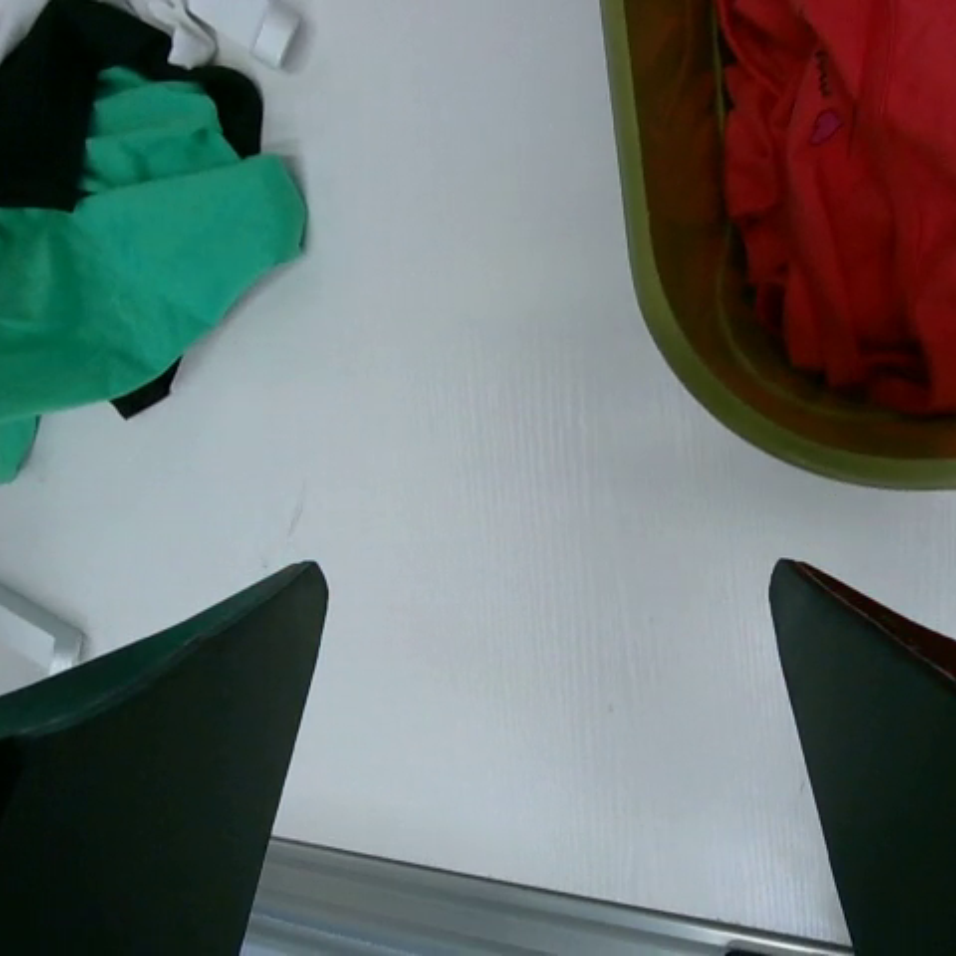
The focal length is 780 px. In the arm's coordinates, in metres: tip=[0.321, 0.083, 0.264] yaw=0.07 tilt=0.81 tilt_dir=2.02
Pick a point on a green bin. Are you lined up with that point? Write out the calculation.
Green bin: pixel (662, 40)
Where the gripper would land if it went straight down: (740, 451)
Error right in the picture ≈ -0.006 m
Error up in the picture ≈ 0.139 m
Picture right, in the arm's axes = (cos(yaw), sin(yaw)) = (cos(0.07), sin(0.07)) = (0.998, 0.070)
Picture up, in the arm's axes = (-sin(yaw), cos(yaw)) = (-0.070, 0.998)
Move = error right × picture right + error up × picture up = -0.006 × (0.998, 0.070) + 0.139 × (-0.070, 0.998) = (-0.016, 0.138) m
New position = tip + move = (0.321, 0.083) + (-0.016, 0.138) = (0.305, 0.221) m
Length of the move = √((-0.016)² + 0.138²) = 0.139 m
Lined up (within 0.02 m)? 0.139 ≥ 0.02, so no
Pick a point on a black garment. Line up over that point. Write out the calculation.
Black garment: pixel (12, 144)
Where the gripper would land if it went straight down: (740, 451)
Error right in the picture ≈ -0.360 m
Error up in the picture ≈ 0.159 m
Picture right, in the arm's axes = (cos(yaw), sin(yaw)) = (cos(0.07), sin(0.07)) = (0.998, 0.070)
Picture up, in the arm's axes = (-sin(yaw), cos(yaw)) = (-0.070, 0.998)
Move = error right × picture right + error up × picture up = -0.360 × (0.998, 0.070) + 0.159 × (-0.070, 0.998) = (-0.370, 0.133) m
New position = tip + move = (0.321, 0.083) + (-0.370, 0.133) = (-0.049, 0.216) m
Length of the move = √((-0.370)² + 0.133²) = 0.393 m
Lined up before moving (within 0.02 m)? 0.393 ≥ 0.02, so no
